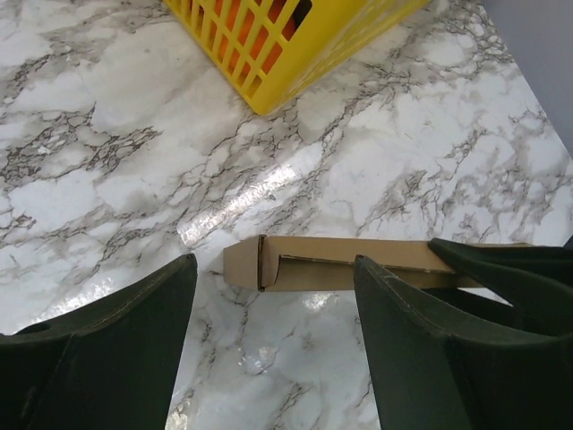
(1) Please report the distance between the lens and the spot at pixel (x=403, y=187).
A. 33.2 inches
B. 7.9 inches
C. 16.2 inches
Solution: C. 16.2 inches
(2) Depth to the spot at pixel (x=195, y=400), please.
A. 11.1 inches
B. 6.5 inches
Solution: A. 11.1 inches
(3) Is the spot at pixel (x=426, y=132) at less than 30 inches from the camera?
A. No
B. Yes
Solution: B. Yes
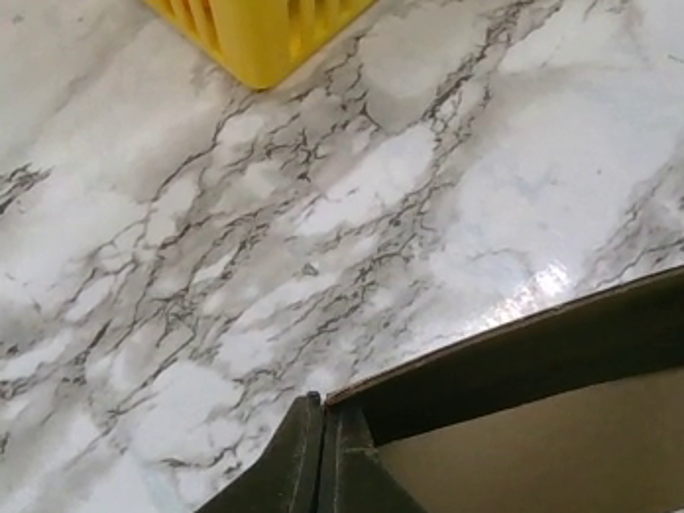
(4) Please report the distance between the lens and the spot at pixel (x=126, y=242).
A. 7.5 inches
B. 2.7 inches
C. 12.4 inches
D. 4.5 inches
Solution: C. 12.4 inches
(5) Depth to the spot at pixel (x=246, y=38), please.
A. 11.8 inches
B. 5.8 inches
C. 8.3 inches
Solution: A. 11.8 inches
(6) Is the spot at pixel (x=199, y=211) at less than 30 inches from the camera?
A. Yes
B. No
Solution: A. Yes
